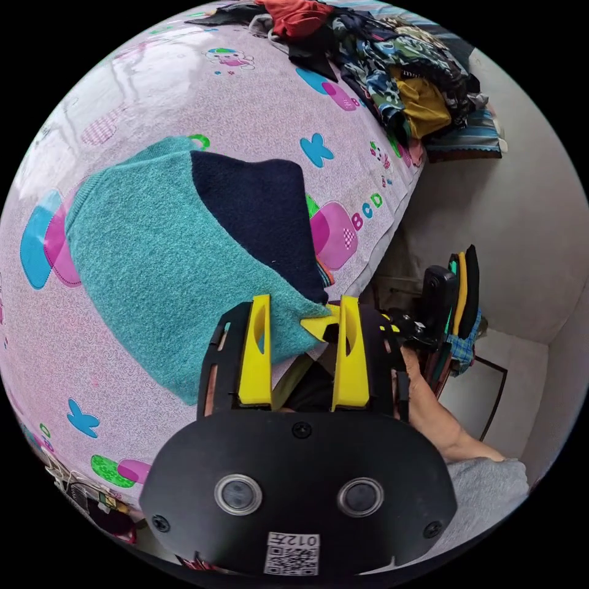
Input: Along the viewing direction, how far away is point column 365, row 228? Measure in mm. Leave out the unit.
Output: 369
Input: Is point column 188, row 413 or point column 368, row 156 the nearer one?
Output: point column 188, row 413
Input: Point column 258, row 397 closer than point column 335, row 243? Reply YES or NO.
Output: YES
